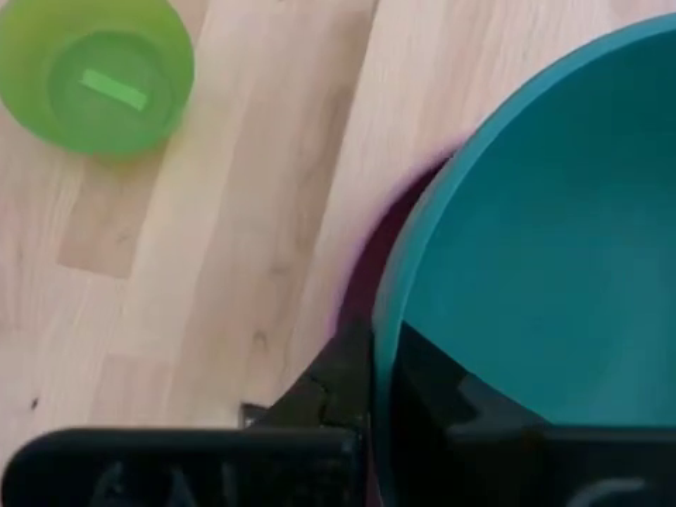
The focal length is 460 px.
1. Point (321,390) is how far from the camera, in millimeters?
Approximately 68 millimeters
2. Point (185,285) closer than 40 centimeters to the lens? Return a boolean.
True
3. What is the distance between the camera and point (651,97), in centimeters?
Approximately 12 centimeters
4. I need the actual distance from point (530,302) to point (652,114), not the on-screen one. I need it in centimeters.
Approximately 6 centimeters
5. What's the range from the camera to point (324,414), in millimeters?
Approximately 61 millimeters
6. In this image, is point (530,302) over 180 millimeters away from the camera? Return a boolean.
False
